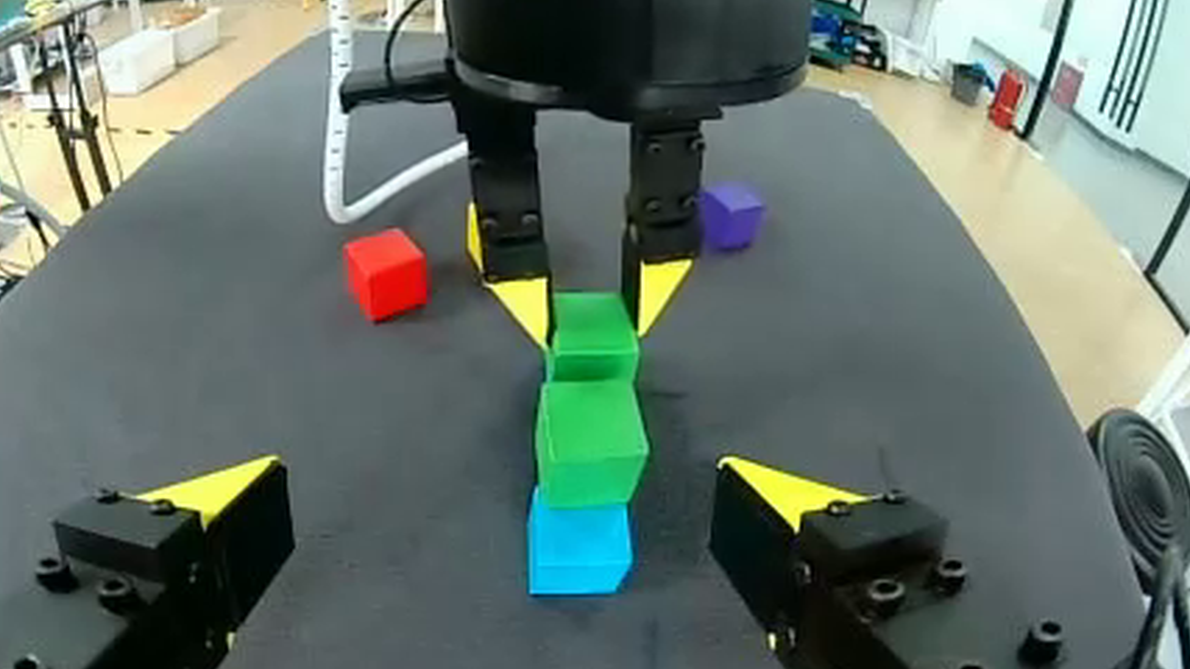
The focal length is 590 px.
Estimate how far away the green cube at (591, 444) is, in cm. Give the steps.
Physical size ≈ 3.3 cm
Edges: (536, 444), (647, 444)
Size in the image = 647 - 536 = 111 px
Distance = focal length · physical size / size in the image = 590 · 3.3 / 111 = 17.5 cm
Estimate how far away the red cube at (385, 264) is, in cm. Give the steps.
Physical size ≈ 4.0 cm
Edges: (377, 234), (398, 312)
Size in the image = √((398 - 377)² + (312 - 234)²) = 81 px
Distance = focal length · physical size / size in the image = 590 · 4.0 / 81 = 29.1 cm
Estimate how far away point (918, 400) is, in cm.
25.6
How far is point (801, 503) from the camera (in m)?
0.080
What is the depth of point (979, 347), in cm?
28.9
